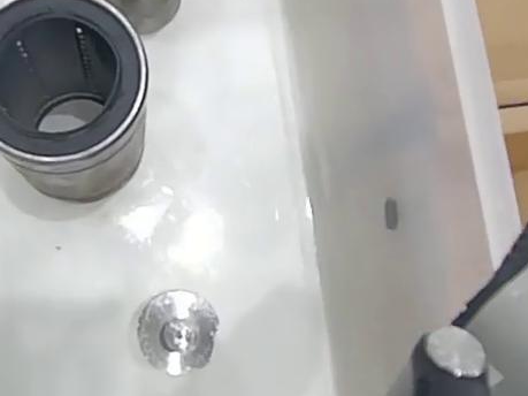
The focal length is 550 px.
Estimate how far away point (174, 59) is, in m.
0.226
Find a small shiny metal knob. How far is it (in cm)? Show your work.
Pixel: (176, 330)
Edges: (167, 372), (183, 291)
Apparent size = √((183 − 167)² + (372 − 291)²) = 83 px
True size ≈ 3.1 cm
Depth = focal length × true size / apparent size = 550 × 3.1 / 83 = 20.5 cm
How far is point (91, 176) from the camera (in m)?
0.170
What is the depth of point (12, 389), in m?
0.200
